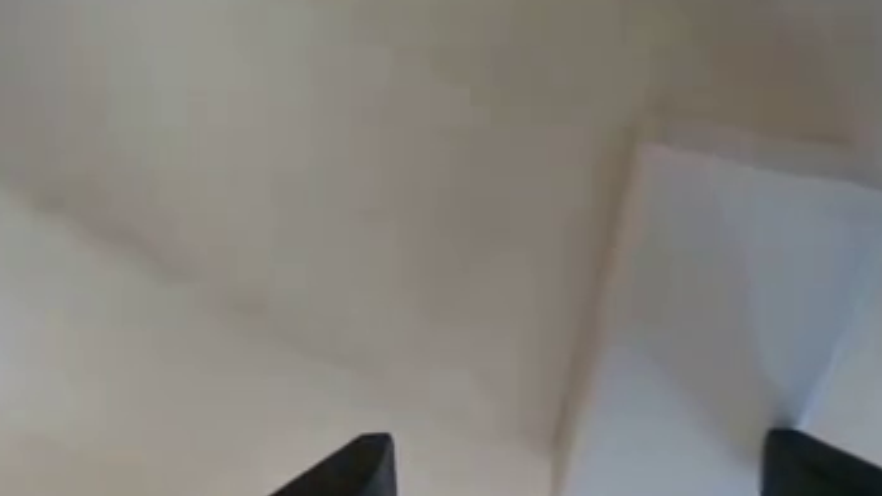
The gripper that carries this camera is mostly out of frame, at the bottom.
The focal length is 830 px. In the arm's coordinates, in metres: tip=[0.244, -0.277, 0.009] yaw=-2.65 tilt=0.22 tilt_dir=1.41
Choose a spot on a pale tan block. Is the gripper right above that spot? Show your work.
Pale tan block: at (716, 365)
Going straight down, the gripper lands at: (594, 395)
Gap right in the image ≈ 0.017 m
Gap up in the image ≈ 0.007 m
Image right, in the arm's axes = (cos(yaw), sin(yaw)) = (cos(-2.65), sin(-2.65)) = (-0.882, -0.472)
Image up, in the arm's axes = (-sin(yaw), cos(yaw)) = (0.472, -0.882)
Move = gap right × image right + gap up × image up = 0.017 × (-0.882, -0.472) + 0.007 × (0.472, -0.882) = (-0.012, -0.014) m
Goal = tip + move = (0.244, -0.277) + (-0.012, -0.014) = (0.232, -0.291) m
Distance to move = √((-0.012)² + (-0.014)²) = 0.018 m
Lined up (within 0.02 m)? 0.018 < 0.02, so yes
